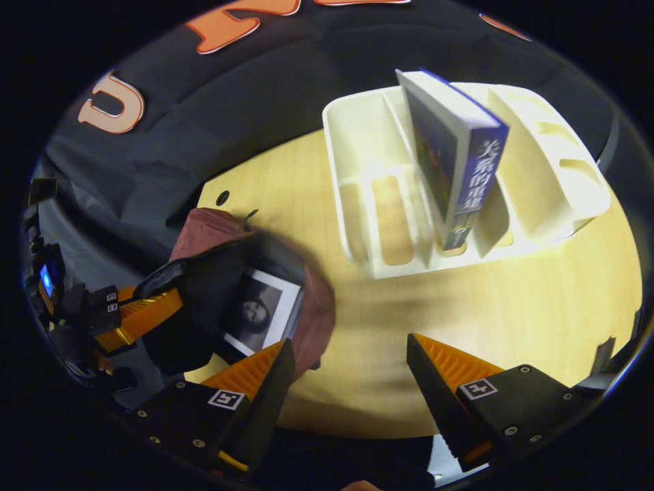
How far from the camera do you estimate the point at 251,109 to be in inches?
14.66

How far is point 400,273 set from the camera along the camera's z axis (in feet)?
1.00

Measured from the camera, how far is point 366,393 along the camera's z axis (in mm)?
257

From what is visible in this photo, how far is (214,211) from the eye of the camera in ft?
1.28

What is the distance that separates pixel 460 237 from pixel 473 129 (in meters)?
0.19

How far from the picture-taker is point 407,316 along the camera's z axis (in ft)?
0.92

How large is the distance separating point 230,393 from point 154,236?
0.76 metres

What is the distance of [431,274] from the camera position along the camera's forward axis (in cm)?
28.6

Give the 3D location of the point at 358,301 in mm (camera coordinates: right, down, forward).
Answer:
(48, 96, 320)

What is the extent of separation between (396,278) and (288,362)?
0.22 meters

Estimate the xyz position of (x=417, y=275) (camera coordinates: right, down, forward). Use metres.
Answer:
(0.131, 0.048, 0.295)

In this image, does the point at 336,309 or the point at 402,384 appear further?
the point at 336,309

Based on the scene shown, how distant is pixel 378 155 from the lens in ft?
1.11

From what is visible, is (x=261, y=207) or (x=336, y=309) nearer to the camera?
(x=336, y=309)

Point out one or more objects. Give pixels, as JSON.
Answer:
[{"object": "bookshelf", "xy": [543, 184]}]

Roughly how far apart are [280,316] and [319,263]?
4.73 inches

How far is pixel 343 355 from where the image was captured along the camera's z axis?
0.30 meters

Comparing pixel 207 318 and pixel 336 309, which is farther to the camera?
pixel 336 309
